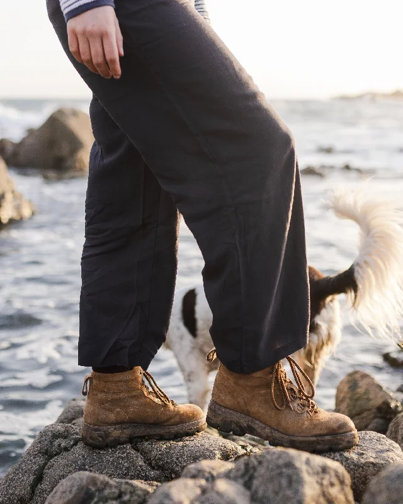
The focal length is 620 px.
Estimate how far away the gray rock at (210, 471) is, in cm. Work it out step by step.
Edges: (185, 467), (233, 467)
Real size ≈ 12.4 cm
Apparent size = 233 - 185 = 48 px
Depth = focal length · real size / apparent size = 620 · 12.4 / 48 = 160.2 cm
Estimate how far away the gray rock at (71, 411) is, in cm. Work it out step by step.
Edges: (55, 422), (84, 400)
Real size ≈ 18.7 cm
Apparent size = √((84 - 55)² + (422 - 400)²) = 36 px
Depth = focal length · real size / apparent size = 620 · 18.7 / 36 = 322.1 cm
